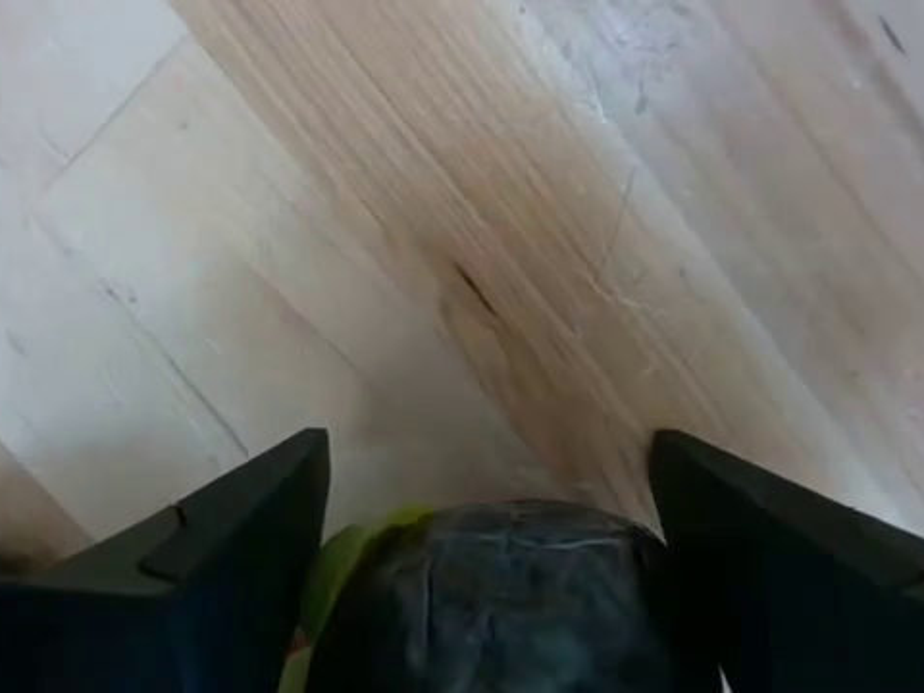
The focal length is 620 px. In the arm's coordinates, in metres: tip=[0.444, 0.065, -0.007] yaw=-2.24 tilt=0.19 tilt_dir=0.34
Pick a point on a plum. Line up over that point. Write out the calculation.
Plum: at (491, 597)
Spot straight below the gripper: (496, 452)
Offset right in the image: about 0.001 m
Offset up in the image: about 0.000 m
Image right, in the arm's axes = (cos(yaw), sin(yaw)) = (cos(-2.24), sin(-2.24)) = (-0.620, -0.784)
Image up, in the arm's axes = (-sin(yaw), cos(yaw)) = (0.784, -0.620)
Move = offset right * image right + offset up * image up = 0.001 * (-0.620, -0.784) + 0.000 * (0.784, -0.620) = (-0.001, -0.001) m
New position = tip + move = (0.444, 0.065) + (-0.001, -0.001) = (0.443, 0.064) m
Length of the move = sqrt((-0.001)^2 + (-0.001)^2) = 0.001 m
Already lined up (within 0.02 m)? 0.001 < 0.02, so yes
